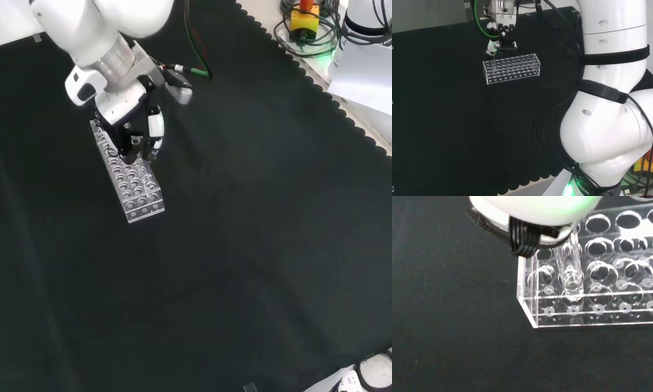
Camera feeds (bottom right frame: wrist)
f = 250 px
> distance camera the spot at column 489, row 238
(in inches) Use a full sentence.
From the lens, the spot at column 489, row 238 is about 12.6 in away.
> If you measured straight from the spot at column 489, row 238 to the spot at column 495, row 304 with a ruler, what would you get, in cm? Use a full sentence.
Measured in 3D, the distance from the spot at column 489, row 238 to the spot at column 495, row 304 is 9.4 cm.
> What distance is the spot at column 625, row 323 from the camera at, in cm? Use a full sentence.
The range from the camera to the spot at column 625, row 323 is 23.7 cm.
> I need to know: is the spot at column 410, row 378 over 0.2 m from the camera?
yep
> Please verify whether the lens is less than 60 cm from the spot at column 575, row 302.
yep
